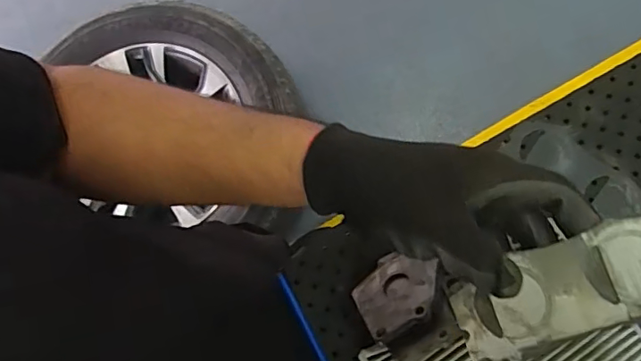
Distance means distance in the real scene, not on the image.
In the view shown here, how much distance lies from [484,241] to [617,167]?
236 millimetres

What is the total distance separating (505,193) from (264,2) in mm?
1560

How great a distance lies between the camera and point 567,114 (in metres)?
0.441

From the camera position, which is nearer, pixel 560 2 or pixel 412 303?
pixel 412 303

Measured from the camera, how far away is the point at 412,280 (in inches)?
16.02

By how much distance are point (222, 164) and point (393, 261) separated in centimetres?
17.2

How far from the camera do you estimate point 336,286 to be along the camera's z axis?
0.441 m

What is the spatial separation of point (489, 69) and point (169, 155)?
169.9 centimetres

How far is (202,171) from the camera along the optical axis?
0.337m

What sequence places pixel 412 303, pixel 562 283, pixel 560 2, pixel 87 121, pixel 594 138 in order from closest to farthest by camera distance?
pixel 562 283 → pixel 87 121 → pixel 412 303 → pixel 594 138 → pixel 560 2

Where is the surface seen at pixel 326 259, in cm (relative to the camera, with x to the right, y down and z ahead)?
(0.6, 6.6, 44.6)

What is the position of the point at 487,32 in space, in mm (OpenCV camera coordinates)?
(606, -534, 1803)

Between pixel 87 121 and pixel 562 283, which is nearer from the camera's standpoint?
pixel 562 283

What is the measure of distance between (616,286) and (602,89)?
22.8 cm

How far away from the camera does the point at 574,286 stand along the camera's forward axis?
0.285 metres

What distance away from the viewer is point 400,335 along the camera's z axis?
14.87 inches

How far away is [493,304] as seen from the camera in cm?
29.8

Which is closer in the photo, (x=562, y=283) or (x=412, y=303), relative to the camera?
(x=562, y=283)

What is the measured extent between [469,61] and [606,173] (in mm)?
1520

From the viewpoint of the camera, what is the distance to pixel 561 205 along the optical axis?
11.10 inches

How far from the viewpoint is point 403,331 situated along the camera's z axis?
1.240 ft

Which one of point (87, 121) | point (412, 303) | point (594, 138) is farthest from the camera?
point (594, 138)

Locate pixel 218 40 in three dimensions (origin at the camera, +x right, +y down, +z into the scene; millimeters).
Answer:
(-257, -356, 1311)
